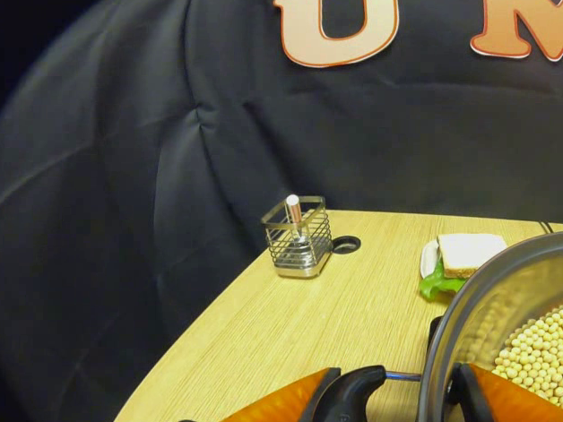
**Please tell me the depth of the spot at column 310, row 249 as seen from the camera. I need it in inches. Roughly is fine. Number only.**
18

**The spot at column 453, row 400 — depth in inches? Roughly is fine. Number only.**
3

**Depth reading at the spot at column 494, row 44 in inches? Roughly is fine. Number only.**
13

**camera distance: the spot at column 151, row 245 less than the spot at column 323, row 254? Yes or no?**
no

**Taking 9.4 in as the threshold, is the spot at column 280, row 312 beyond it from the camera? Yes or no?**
yes

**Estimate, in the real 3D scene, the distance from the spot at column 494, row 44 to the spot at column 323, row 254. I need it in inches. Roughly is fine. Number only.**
22

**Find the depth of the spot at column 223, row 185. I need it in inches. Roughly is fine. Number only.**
30

